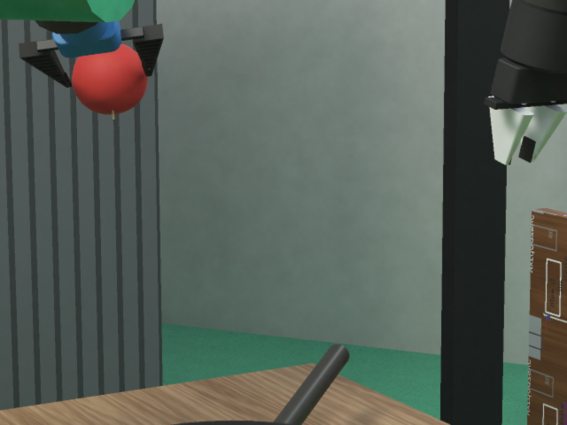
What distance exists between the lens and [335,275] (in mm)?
4545

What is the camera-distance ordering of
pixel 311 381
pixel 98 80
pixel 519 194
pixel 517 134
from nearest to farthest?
pixel 517 134
pixel 311 381
pixel 98 80
pixel 519 194

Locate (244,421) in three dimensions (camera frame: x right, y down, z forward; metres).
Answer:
(-0.033, 0.182, 1.497)

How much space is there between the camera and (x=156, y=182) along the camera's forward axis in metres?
2.732

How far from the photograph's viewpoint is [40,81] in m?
2.611

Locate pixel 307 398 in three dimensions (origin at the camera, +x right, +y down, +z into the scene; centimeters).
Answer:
(2.2, 16.6, 154.0)

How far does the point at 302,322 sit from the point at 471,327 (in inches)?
51.51

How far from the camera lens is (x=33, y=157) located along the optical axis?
2623mm

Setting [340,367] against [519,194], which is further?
[519,194]

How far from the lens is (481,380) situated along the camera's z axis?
337.3 centimetres

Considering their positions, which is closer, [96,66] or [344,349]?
[344,349]

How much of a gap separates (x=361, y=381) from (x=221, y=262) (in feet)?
2.173

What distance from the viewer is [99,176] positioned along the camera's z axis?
2.682 m

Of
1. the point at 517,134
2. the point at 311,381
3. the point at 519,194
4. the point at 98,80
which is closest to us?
the point at 517,134

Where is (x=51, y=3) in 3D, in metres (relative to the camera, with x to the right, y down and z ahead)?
(-0.197, -0.179, 1.471)

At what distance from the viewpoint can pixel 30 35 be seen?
259.2 centimetres

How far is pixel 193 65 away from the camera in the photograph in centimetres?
463.0

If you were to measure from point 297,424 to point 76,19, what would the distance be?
401 mm

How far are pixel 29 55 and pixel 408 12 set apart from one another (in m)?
2.738

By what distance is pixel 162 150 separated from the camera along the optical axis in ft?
15.466

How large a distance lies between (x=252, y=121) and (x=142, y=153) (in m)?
1.878

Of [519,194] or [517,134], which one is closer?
[517,134]

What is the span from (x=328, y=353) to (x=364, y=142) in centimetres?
285.0
